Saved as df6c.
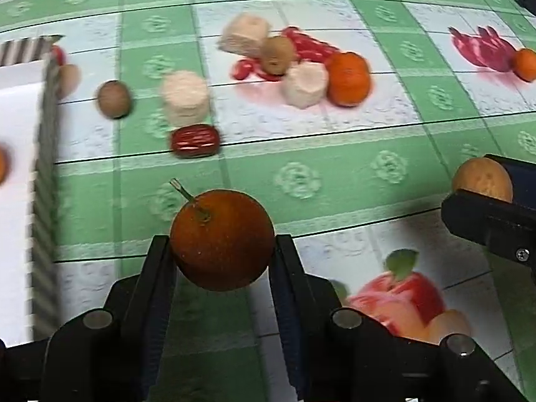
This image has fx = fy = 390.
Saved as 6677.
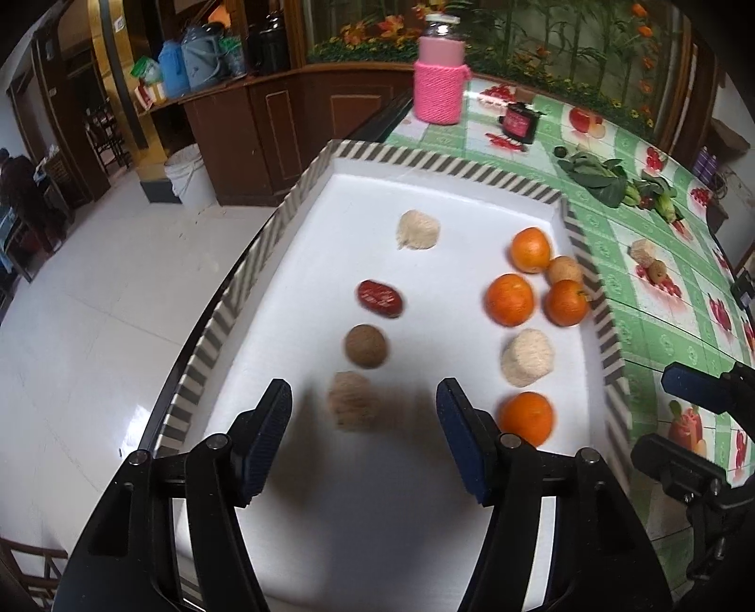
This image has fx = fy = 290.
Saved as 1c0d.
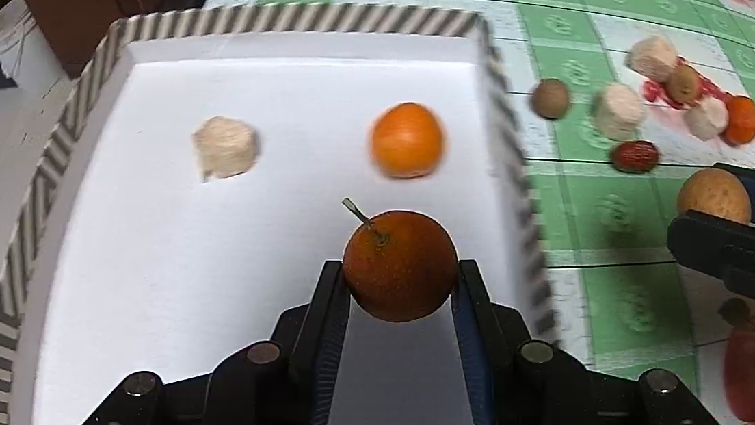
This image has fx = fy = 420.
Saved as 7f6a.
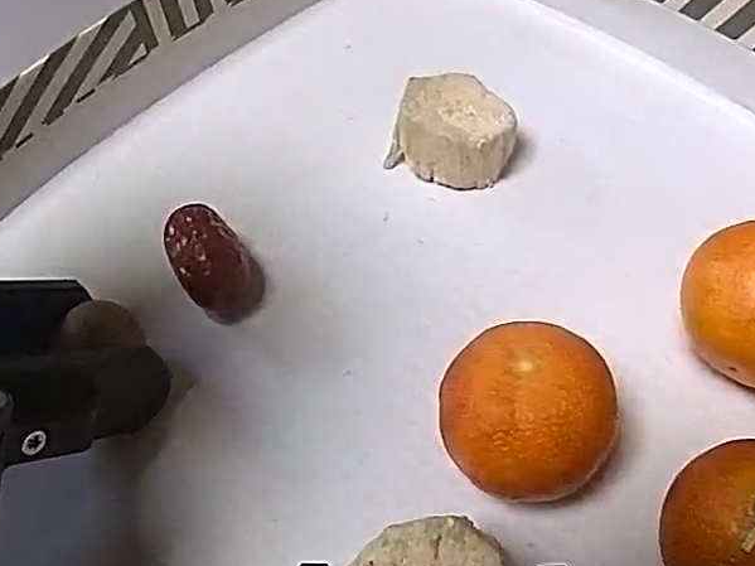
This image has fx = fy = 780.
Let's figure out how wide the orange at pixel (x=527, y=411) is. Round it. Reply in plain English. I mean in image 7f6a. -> Looks like 3 cm.
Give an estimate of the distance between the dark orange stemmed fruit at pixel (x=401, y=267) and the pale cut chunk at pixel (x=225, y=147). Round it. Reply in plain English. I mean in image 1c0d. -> About 12 cm apart.
